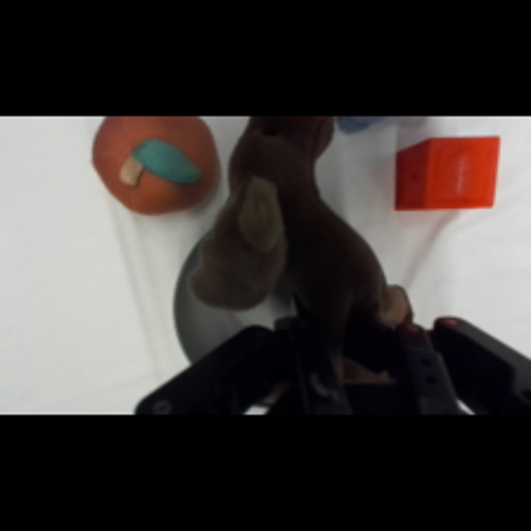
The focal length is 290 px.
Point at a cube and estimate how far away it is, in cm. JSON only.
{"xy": [444, 171], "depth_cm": 22.6}
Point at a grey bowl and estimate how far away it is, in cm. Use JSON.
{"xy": [195, 321], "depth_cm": 25.4}
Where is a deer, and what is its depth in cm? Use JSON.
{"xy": [297, 238], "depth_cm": 12.3}
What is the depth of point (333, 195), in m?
0.276
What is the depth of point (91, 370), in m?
0.303
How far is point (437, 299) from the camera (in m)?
0.297
